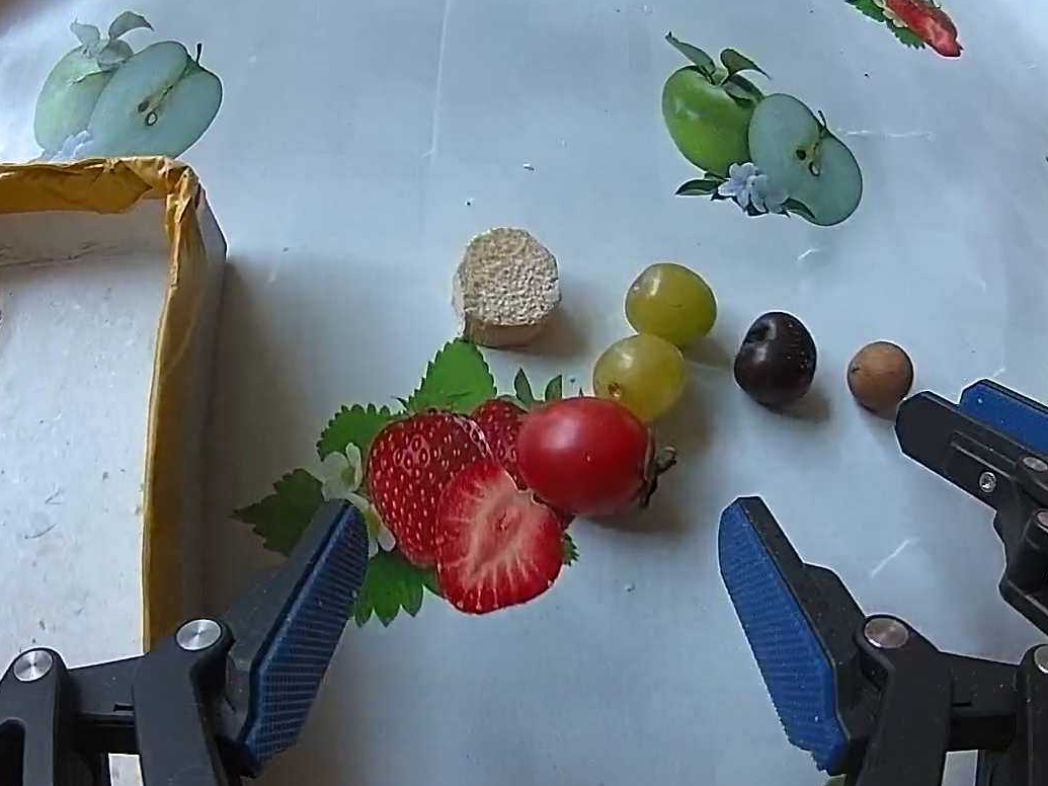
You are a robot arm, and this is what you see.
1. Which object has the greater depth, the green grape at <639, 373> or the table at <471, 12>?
the table
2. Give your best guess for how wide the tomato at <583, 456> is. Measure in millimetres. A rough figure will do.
32 millimeters
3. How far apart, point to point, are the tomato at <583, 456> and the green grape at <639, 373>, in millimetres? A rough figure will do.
30 millimeters
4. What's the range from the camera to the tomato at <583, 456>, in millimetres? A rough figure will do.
143 millimeters
